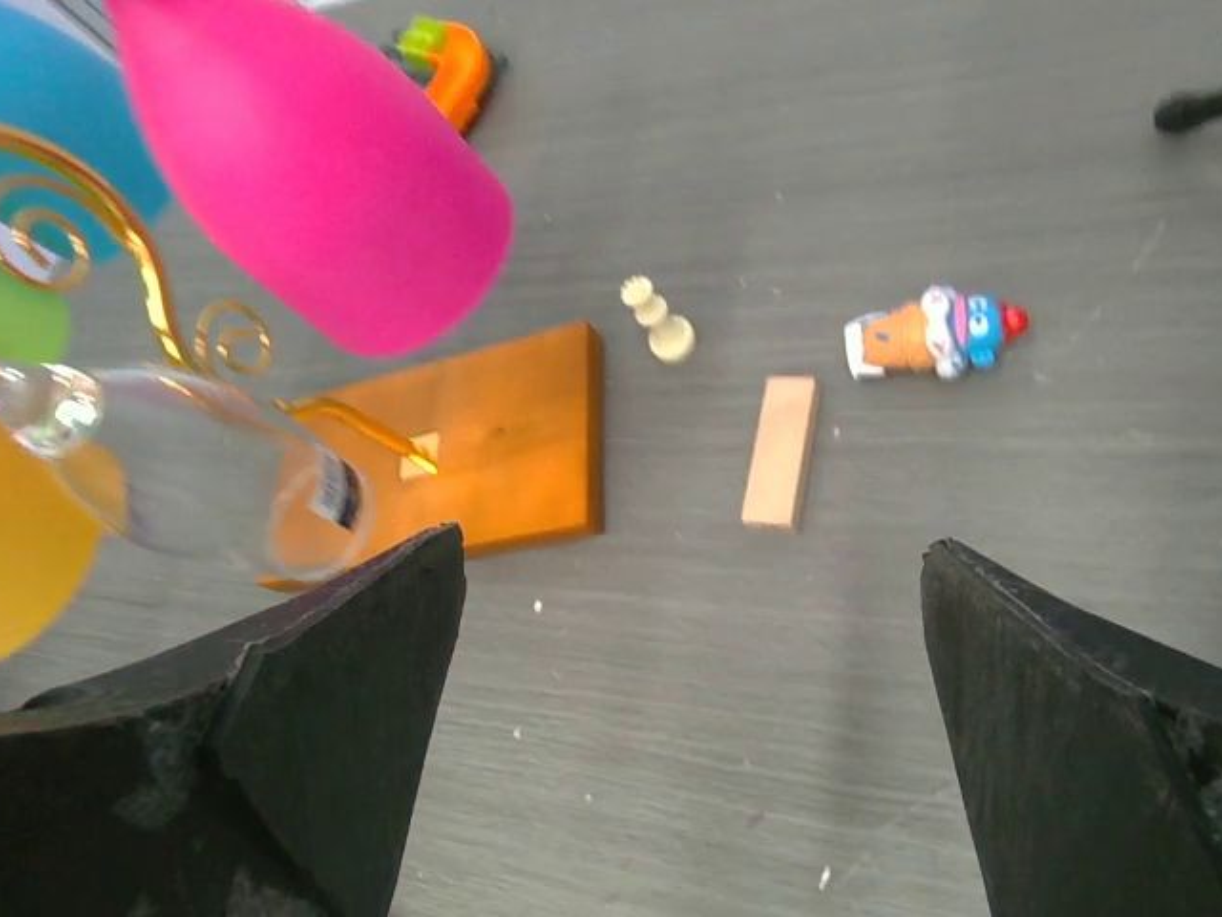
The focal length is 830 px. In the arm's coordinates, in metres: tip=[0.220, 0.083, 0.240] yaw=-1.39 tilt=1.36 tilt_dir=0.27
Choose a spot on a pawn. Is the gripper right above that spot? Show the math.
Pawn: at (671, 335)
Spot straight below the gripper: (892, 732)
Offset right in the picture: about -0.096 m
Offset up in the picture: about 0.206 m
Picture right, in the arm's axes = (cos(yaw), sin(yaw)) = (cos(-1.39), sin(-1.39)) = (0.180, -0.984)
Picture up, in the arm's axes = (-sin(yaw), cos(yaw)) = (0.984, 0.180)
Move = offset right * picture right + offset up * picture up = -0.096 * (0.180, -0.984) + 0.206 * (0.984, 0.180) = (0.185, 0.132) m
Target = tip + move = (0.220, 0.083) + (0.185, 0.132) = (0.405, 0.215) m
Length of the move = sqrt(0.185^2 + 0.132^2) = 0.227 m
Lined up (within 0.02 m)? 0.227 >= 0.02, so no
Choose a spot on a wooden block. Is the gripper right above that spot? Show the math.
Wooden block: at (778, 472)
Spot straight below the gripper: (892, 732)
Offset right in the picture: about -0.040 m
Offset up in the picture: about 0.116 m
Picture right, in the arm's axes = (cos(yaw), sin(yaw)) = (cos(-1.39), sin(-1.39)) = (0.180, -0.984)
Picture up, in the arm's axes = (-sin(yaw), cos(yaw)) = (0.984, 0.180)
Move = offset right * picture right + offset up * picture up = -0.040 * (0.180, -0.984) + 0.116 * (0.984, 0.180) = (0.107, 0.060) m
Target = tip + move = (0.220, 0.083) + (0.107, 0.060) = (0.327, 0.143) m
Length of the move = sqrt(0.107^2 + 0.060^2) = 0.123 m
Lined up (within 0.02 m)? 0.123 >= 0.02, so no
